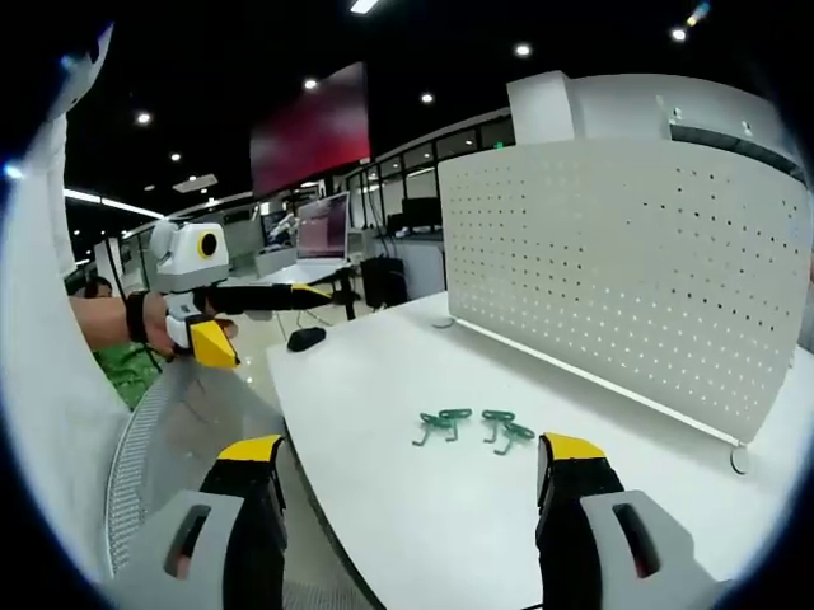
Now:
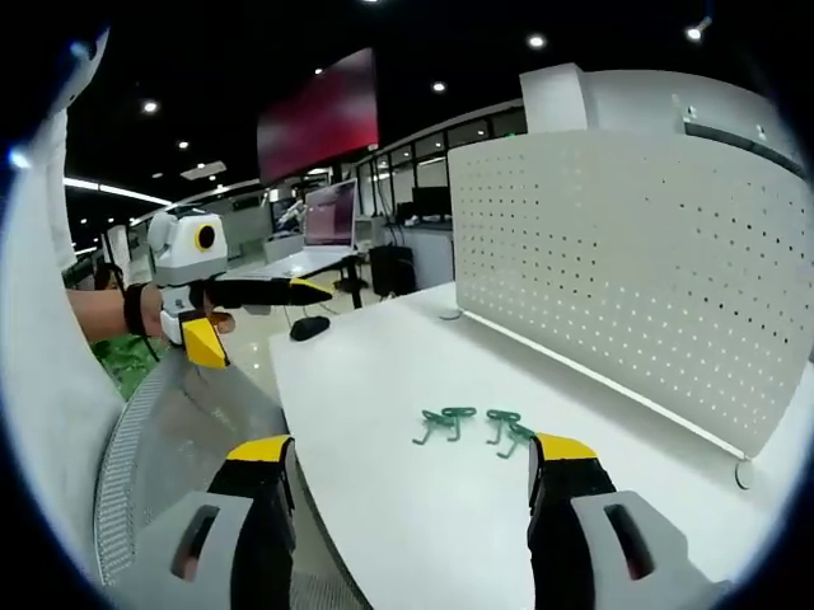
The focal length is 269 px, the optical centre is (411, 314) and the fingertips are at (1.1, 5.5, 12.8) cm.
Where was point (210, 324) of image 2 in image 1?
[218, 326]
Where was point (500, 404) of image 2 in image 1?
[495, 405]
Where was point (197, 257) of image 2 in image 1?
[200, 264]
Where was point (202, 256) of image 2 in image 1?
[205, 263]
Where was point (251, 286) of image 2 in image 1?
[252, 292]
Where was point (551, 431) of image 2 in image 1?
[558, 431]
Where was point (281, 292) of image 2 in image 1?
[283, 298]
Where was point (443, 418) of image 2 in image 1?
[440, 421]
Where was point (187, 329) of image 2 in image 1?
[195, 331]
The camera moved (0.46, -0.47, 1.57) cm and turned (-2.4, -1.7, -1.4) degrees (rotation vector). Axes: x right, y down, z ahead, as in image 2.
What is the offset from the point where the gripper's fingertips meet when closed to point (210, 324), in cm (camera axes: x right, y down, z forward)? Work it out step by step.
Match in image 1: (218, 326)
Lens distortion: too large to triangulate
Estimated depth ≈ 15.5 cm
Right of the camera ≈ -14.5 cm
Down from the camera ≈ 0.8 cm
From the fingertips = (right, down, depth) − fingertips = (-14.5, 0.8, 15.5) − (1.1, 5.5, 12.8) = (-15.6, -4.7, 2.7) cm
Between the fingers? no
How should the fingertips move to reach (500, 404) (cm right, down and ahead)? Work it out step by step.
Match in image 1: (495, 405)
Lens distortion: small
Without the rotation = (495, 405) rotated by (2.4, 1.7, 1.4) degrees = (501, 396)
Disparity in y = 396 − 404 = -8 px, too small to triangulate
Estimated depth ≈ 33.9 cm
Right of the camera ≈ 12.2 cm
Down from the camera ≈ 12.4 cm
From the fingertips = (right, down, depth) − fingertips = (12.2, 12.4, 33.9) − (1.1, 5.5, 12.8) = (11.1, 6.9, 21.1) cm
Between the fingers? no
